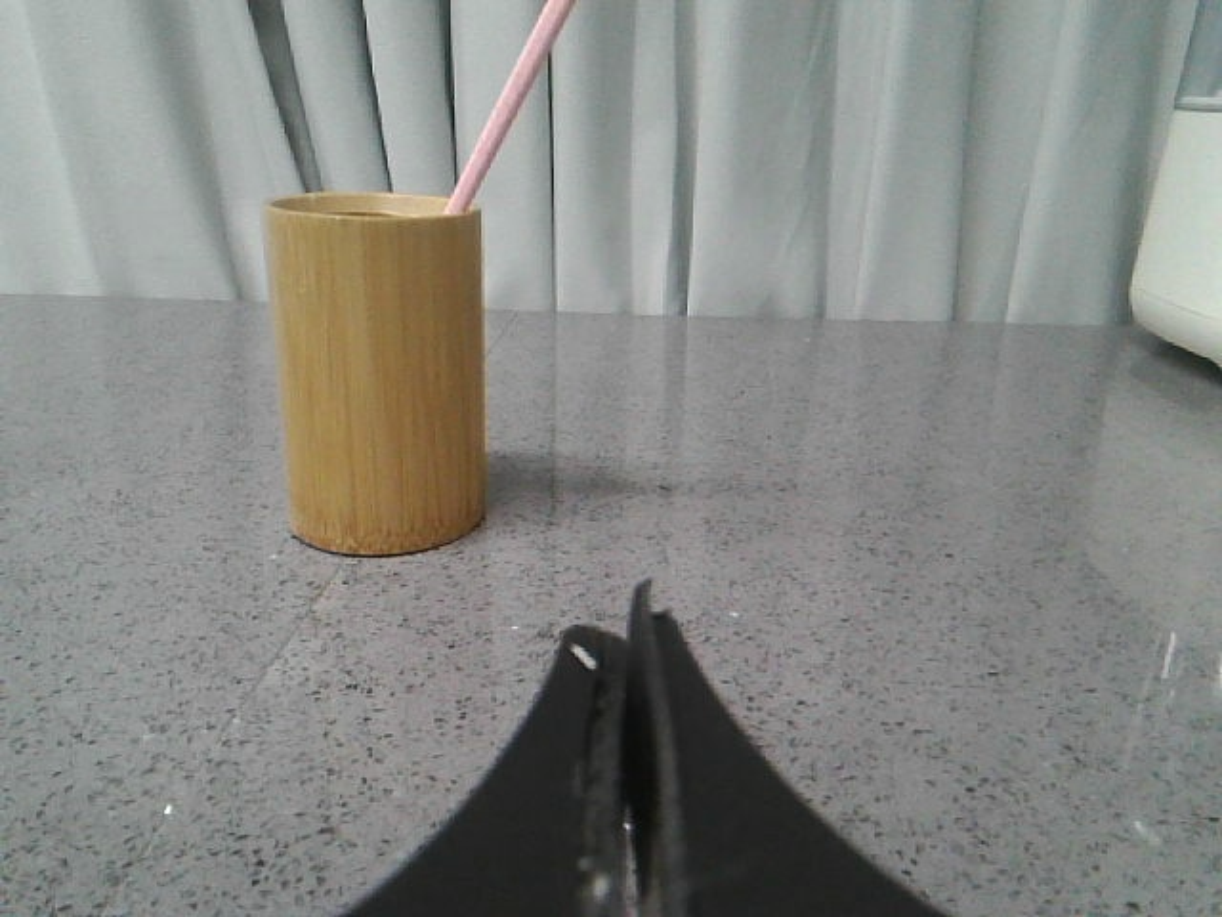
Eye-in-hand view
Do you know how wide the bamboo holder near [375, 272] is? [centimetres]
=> 7.6 centimetres
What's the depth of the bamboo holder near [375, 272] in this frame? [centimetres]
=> 32.8 centimetres
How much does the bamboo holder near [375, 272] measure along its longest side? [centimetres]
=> 15.0 centimetres
